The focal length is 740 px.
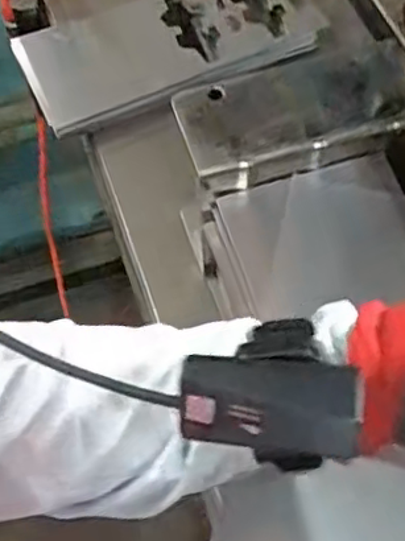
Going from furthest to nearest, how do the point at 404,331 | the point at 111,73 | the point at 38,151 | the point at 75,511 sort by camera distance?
the point at 38,151
the point at 111,73
the point at 75,511
the point at 404,331

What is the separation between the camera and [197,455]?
310mm

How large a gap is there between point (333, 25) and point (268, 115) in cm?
23.8

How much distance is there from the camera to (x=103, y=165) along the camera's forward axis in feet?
2.245

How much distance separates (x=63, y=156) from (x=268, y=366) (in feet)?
3.680

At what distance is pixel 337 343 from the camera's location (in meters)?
0.304

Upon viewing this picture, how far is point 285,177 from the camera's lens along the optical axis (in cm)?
49.8

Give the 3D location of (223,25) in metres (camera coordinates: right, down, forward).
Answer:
(0.020, -0.228, 0.708)

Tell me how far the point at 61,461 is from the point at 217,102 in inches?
10.86

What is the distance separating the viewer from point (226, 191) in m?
0.494

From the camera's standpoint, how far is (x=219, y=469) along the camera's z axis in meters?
0.322

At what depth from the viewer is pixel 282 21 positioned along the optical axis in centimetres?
72.0

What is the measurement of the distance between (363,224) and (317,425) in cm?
25.2

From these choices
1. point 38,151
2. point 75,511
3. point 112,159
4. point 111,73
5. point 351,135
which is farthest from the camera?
point 38,151

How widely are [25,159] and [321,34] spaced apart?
30.87 inches

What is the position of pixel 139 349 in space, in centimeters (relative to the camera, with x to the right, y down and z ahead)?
(-2.8, 3.5, 32.8)

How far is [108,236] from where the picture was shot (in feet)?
5.423

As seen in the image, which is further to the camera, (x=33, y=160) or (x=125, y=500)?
(x=33, y=160)

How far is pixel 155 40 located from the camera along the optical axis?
28.74 inches

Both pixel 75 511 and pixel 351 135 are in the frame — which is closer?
pixel 75 511

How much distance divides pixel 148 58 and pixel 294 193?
12.41 inches

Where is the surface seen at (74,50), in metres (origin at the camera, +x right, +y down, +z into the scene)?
(-0.127, -0.217, 0.750)
